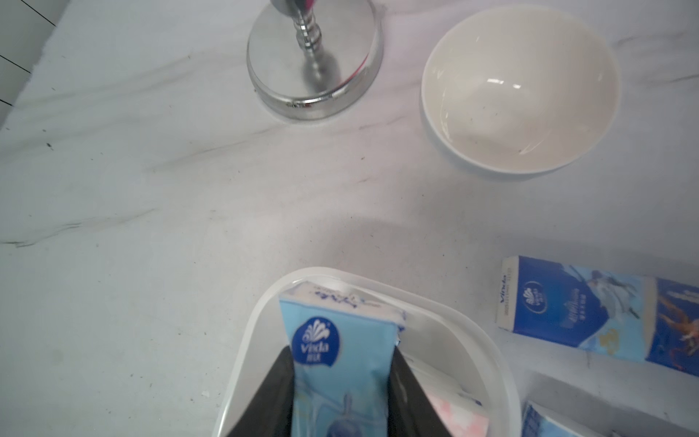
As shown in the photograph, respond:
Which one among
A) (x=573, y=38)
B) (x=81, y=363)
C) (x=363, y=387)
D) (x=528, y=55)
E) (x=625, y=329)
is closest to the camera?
(x=363, y=387)

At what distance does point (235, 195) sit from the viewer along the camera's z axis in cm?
25.5

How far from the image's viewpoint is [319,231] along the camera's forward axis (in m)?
0.232

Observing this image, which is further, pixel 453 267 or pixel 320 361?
pixel 453 267

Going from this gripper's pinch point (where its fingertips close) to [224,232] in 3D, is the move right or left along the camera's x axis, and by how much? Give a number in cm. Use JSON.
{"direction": "left", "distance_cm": 11.9}

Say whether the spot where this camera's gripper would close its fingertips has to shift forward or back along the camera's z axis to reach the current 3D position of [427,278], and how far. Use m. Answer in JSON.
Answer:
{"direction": "forward", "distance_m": 0.113}

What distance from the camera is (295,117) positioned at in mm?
261

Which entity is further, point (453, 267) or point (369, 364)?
point (453, 267)

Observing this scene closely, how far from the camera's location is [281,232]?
0.782 feet

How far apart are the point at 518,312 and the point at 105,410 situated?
0.368 meters

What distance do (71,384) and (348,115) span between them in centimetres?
37.5

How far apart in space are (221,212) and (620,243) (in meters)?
0.349

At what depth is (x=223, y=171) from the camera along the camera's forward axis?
10.37 inches

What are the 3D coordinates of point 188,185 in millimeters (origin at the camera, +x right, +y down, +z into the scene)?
(-167, -34, 267)

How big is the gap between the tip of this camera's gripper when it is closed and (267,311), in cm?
8.9

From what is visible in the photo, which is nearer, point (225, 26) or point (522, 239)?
point (522, 239)

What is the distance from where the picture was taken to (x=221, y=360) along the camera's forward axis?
0.223 metres

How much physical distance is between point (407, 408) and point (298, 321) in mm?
38

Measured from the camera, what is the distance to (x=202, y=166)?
0.269 m

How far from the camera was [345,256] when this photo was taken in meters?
0.223

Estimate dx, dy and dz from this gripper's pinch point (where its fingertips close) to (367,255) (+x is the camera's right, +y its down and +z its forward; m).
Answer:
(0.023, -0.020, 0.125)

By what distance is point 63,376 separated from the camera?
24.6 centimetres

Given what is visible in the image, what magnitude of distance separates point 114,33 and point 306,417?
0.502m

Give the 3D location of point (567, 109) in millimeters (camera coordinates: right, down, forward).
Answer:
(184, -83, 197)

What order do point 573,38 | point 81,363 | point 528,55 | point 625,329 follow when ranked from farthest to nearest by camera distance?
point 81,363 → point 528,55 → point 573,38 → point 625,329

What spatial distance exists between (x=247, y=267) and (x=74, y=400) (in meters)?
0.210

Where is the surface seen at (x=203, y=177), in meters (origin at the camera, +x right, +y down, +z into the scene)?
(-0.149, -0.042, 0.266)
